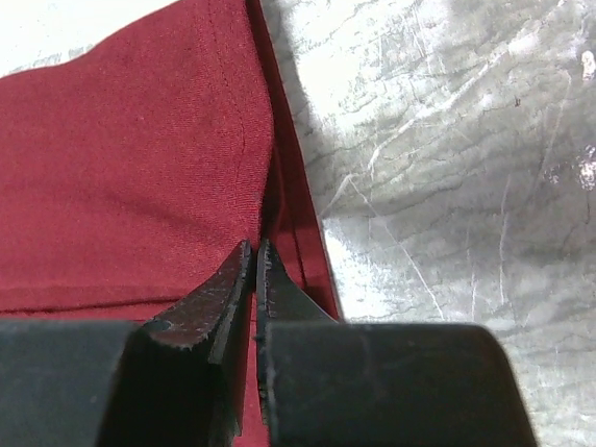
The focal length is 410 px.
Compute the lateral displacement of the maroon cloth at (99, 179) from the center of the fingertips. 78 millimeters to the left
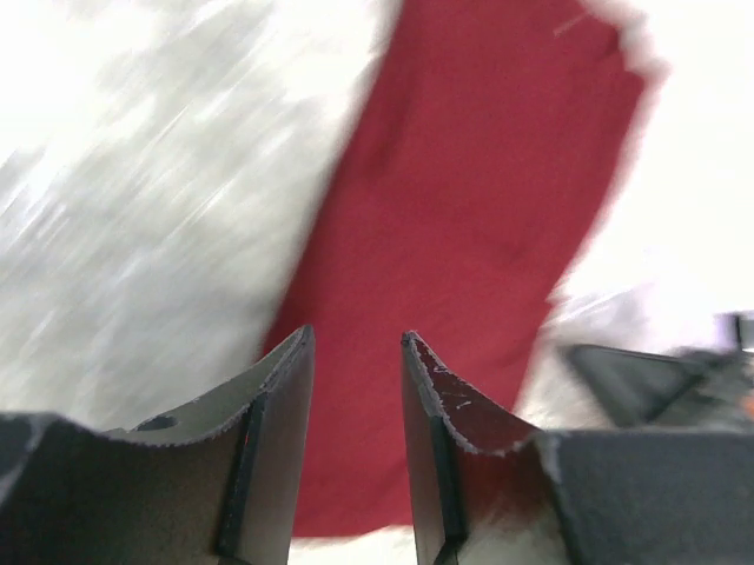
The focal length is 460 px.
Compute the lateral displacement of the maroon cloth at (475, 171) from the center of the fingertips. 66 millimeters to the right
